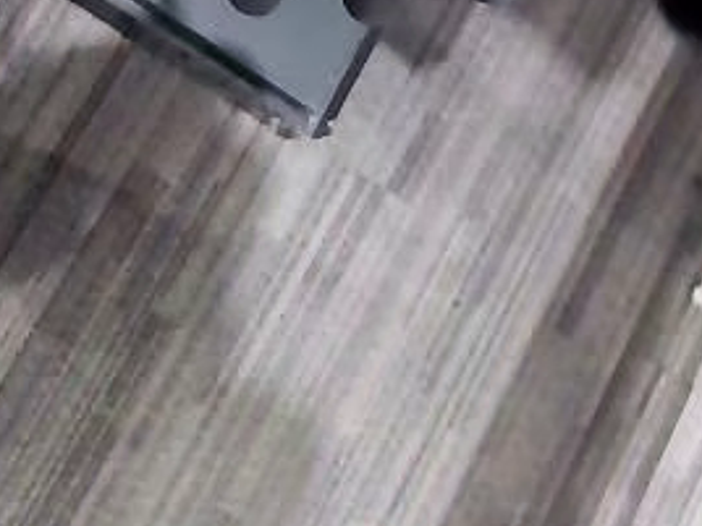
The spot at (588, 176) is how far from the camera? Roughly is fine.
Roughly 788 mm from the viewpoint.
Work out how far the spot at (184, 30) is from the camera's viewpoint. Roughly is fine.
Somewhere near 456 mm.
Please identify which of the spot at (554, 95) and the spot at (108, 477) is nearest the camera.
Looks like the spot at (108, 477).
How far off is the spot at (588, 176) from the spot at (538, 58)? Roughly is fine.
I get 129 mm.
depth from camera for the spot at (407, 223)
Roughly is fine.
It's about 708 mm away.
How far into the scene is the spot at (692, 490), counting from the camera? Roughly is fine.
It's about 906 mm away.
